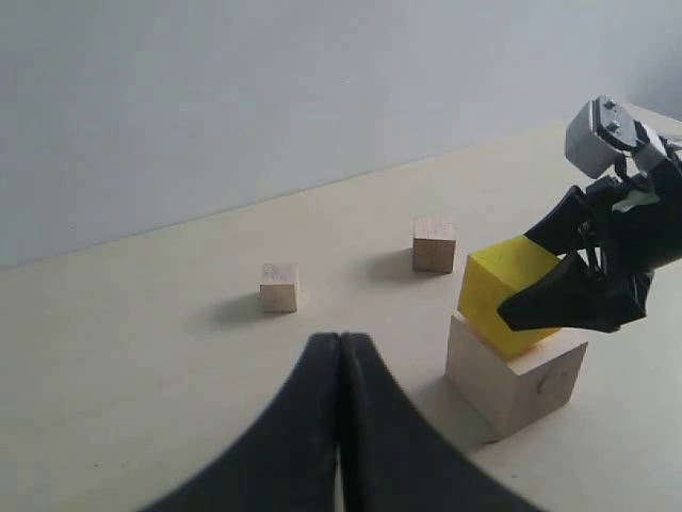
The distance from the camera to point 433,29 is 77.7 cm.
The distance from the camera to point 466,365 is 47.0 cm.
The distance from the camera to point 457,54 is 82.0 cm.
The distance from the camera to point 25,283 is 64.8 cm.
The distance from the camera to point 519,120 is 95.5 cm.
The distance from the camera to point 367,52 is 74.7 cm.
